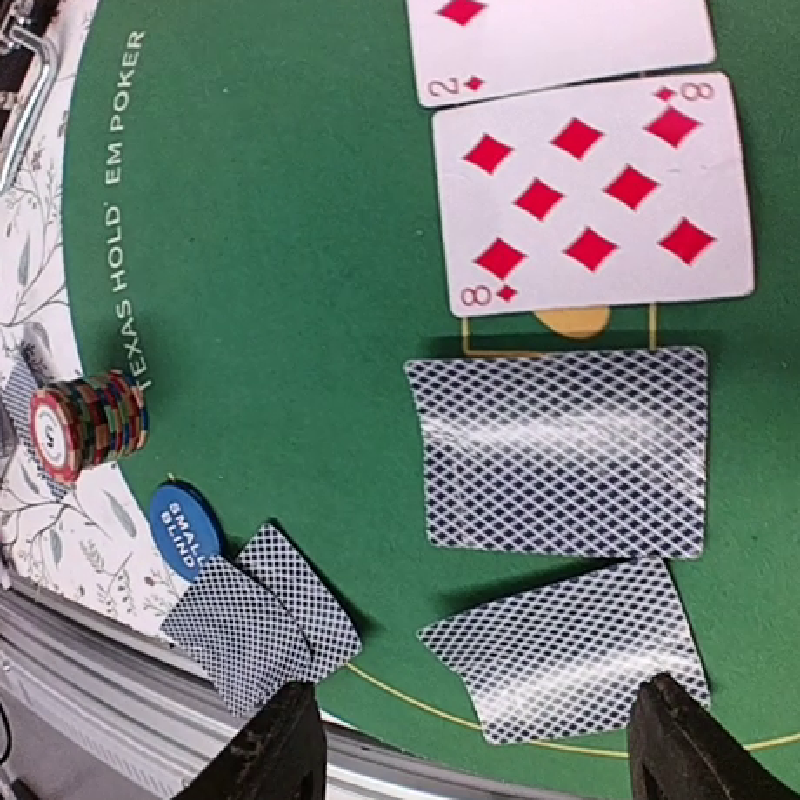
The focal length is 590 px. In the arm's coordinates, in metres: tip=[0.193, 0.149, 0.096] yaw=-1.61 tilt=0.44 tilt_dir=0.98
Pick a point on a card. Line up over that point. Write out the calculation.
Card: at (484, 44)
Where the gripper would land: (580, 527)
Offset right in the picture ~ -0.027 m
Offset up in the picture ~ 0.140 m
Picture right, in the arm's axes = (cos(yaw), sin(yaw)) = (cos(-1.61), sin(-1.61)) = (-0.039, -0.999)
Picture up, in the arm's axes = (-sin(yaw), cos(yaw)) = (0.999, -0.039)
Move = offset right * picture right + offset up * picture up = -0.027 * (-0.039, -0.999) + 0.140 * (0.999, -0.039) = (0.141, 0.022) m
Goal = tip + move = (0.193, 0.149) + (0.141, 0.022) = (0.334, 0.171) m
Distance to move = sqrt(0.141**2 + 0.022**2) = 0.143 m
Lined up to begin with (within 0.02 m)? 0.143 >= 0.02, so no
